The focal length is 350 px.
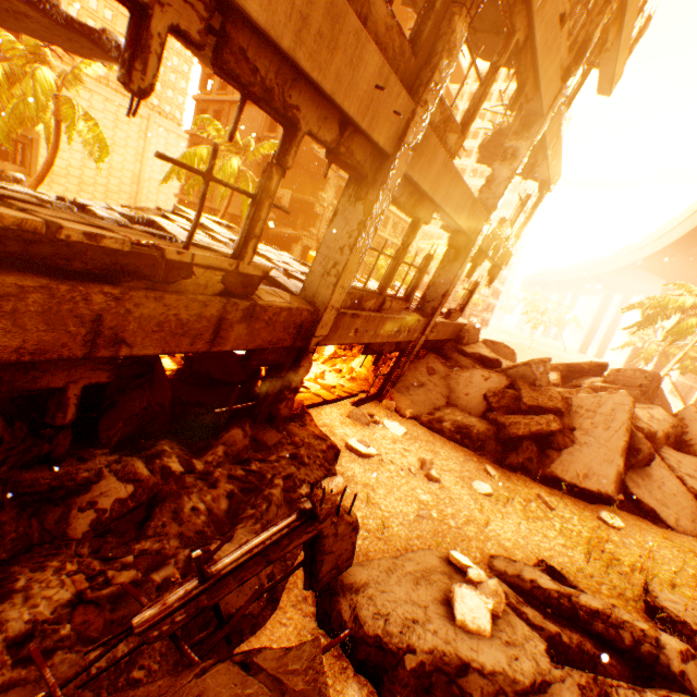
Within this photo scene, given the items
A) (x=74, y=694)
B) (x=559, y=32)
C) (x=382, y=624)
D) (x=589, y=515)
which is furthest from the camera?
(x=589, y=515)

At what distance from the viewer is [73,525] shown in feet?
11.2

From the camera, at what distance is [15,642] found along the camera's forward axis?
249 cm

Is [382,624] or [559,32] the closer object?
[382,624]

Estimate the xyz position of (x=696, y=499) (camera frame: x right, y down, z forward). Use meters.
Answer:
(9.08, 3.94, 9.09)

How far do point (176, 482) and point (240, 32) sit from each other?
444cm

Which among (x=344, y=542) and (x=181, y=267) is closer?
(x=344, y=542)

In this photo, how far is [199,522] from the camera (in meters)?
3.87

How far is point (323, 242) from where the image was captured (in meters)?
5.34

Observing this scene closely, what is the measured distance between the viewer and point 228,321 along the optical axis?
409cm

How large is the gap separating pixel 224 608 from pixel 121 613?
84 cm

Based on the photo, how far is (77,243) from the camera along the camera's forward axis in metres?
2.64

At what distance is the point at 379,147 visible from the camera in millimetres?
4461

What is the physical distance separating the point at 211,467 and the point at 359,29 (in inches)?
205

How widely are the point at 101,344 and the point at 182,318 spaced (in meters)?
0.74

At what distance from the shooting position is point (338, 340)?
636 cm

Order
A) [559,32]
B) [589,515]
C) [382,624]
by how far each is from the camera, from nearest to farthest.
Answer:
1. [382,624]
2. [559,32]
3. [589,515]

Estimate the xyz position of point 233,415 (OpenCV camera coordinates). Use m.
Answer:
(-1.96, 1.14, 5.95)

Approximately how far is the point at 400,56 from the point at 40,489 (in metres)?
5.96

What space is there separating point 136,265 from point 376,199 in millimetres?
3179

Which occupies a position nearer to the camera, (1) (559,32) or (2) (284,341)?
(2) (284,341)

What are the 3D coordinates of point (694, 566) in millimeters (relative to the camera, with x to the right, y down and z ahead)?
(6763, 4271, 6816)

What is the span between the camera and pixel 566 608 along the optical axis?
4.33 meters
